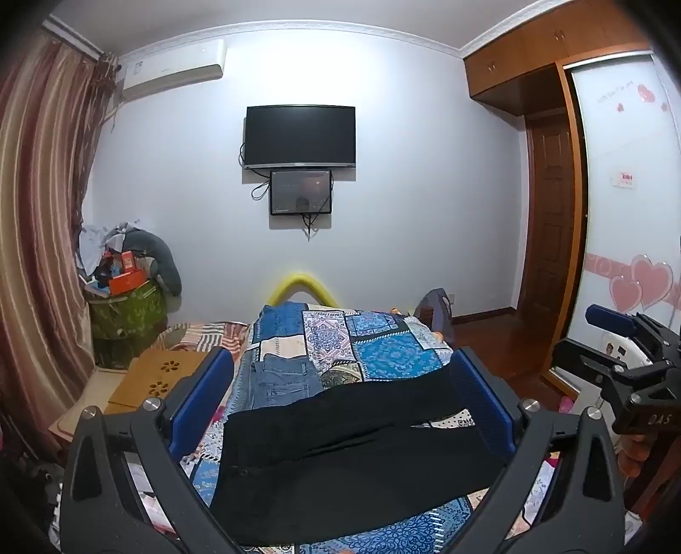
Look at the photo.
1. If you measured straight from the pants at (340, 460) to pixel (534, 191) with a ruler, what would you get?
~2.53 metres.
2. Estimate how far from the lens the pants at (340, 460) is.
~0.37 metres.
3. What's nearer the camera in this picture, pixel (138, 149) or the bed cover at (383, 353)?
The bed cover at (383, 353).
